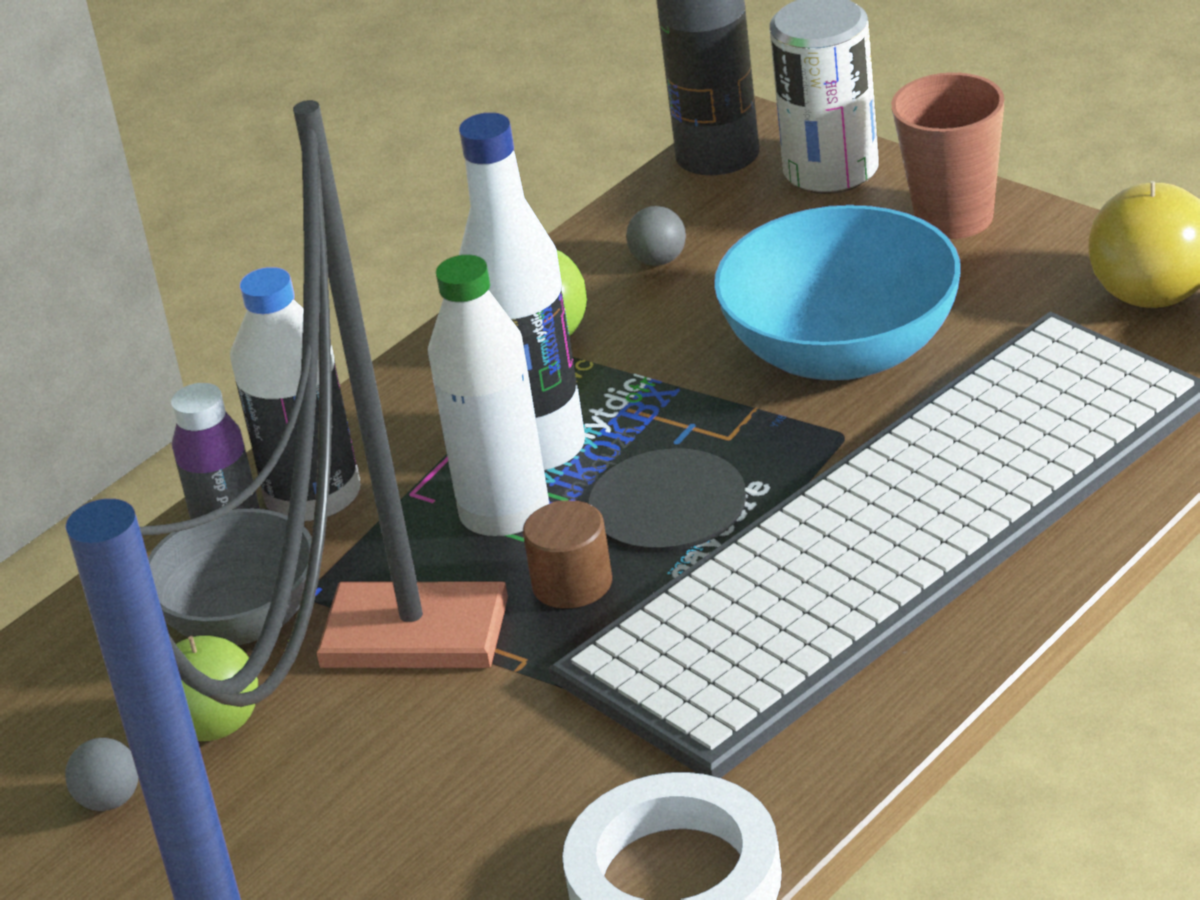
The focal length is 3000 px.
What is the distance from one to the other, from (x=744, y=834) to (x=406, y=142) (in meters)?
2.556

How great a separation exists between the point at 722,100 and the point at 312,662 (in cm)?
55.1

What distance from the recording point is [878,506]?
1.760m

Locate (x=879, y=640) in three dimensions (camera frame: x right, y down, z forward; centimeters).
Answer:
(15.6, 10.6, 167.0)

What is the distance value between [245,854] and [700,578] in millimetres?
308

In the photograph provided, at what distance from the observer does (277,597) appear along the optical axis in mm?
1467

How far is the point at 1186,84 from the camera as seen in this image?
3.888 meters

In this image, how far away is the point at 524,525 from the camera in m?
1.738

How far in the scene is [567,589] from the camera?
173.3 cm

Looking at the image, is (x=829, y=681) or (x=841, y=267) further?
(x=841, y=267)

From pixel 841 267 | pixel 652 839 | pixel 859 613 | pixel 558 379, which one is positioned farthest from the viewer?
pixel 841 267

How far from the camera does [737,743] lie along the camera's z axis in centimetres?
161.6

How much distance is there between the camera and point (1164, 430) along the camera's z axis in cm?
179.6

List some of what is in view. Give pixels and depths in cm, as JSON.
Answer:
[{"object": "keyboard", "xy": [877, 544], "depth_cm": 173.0}]

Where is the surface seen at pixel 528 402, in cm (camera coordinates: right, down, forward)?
(-4.2, -2.8, 177.0)

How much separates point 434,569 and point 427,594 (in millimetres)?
44

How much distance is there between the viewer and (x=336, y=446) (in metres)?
1.821

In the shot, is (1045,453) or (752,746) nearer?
(752,746)
